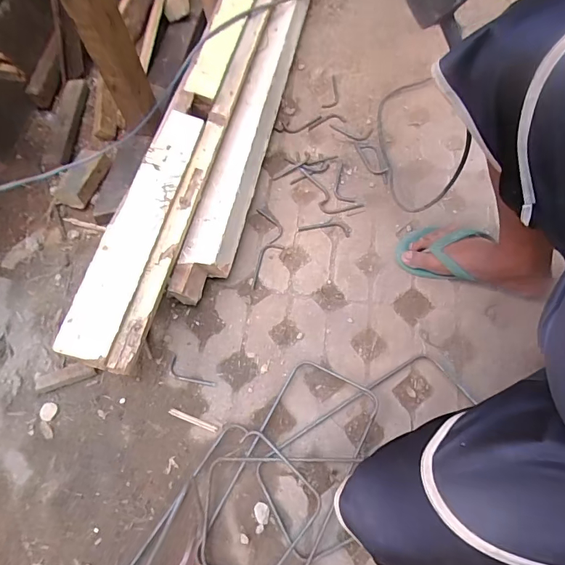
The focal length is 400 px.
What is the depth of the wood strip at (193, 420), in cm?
68.5
